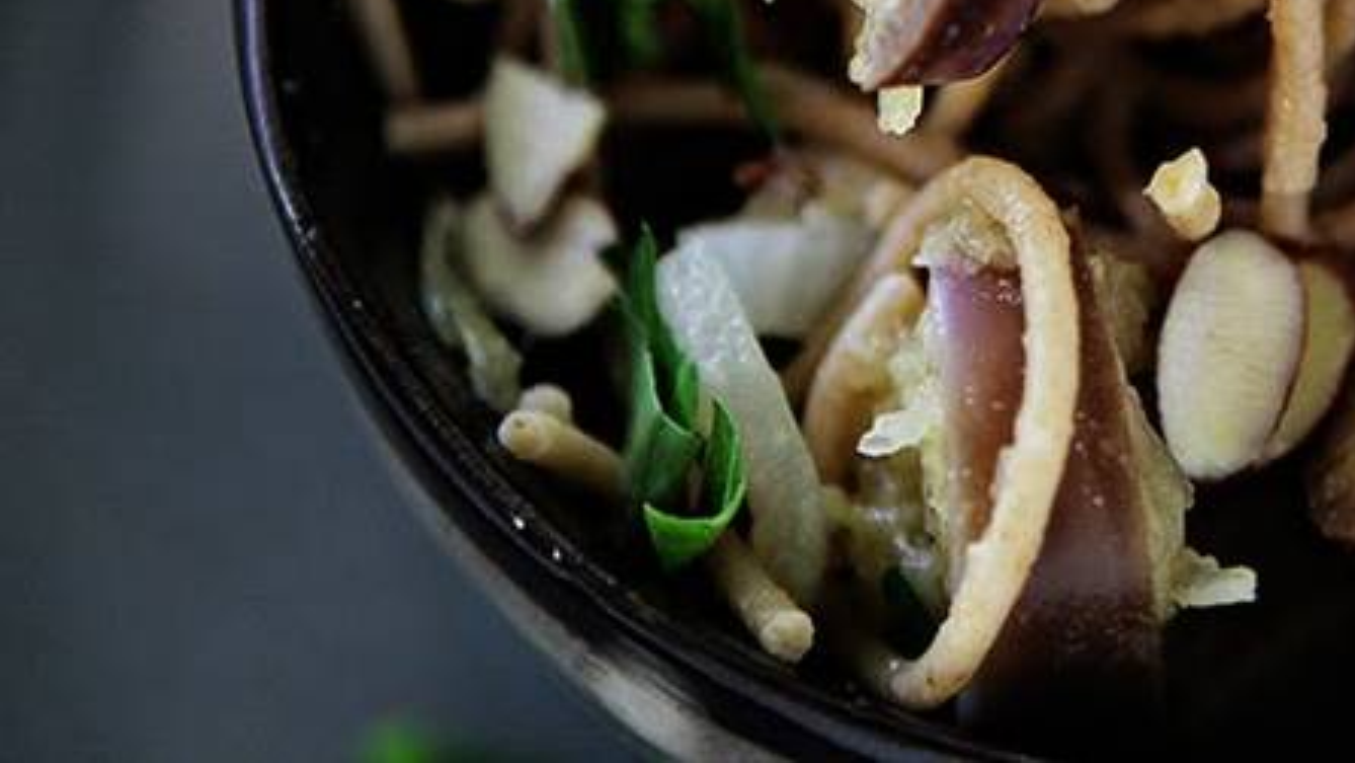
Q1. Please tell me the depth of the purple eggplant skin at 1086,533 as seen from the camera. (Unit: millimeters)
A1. 264

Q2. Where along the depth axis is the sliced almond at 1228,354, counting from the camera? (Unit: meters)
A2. 0.276

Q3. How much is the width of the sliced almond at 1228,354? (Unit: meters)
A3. 0.009

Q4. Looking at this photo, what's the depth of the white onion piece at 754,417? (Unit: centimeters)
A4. 27.9

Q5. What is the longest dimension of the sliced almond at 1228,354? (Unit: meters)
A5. 0.016

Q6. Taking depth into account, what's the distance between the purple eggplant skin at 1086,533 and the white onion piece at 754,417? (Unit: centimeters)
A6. 2.6

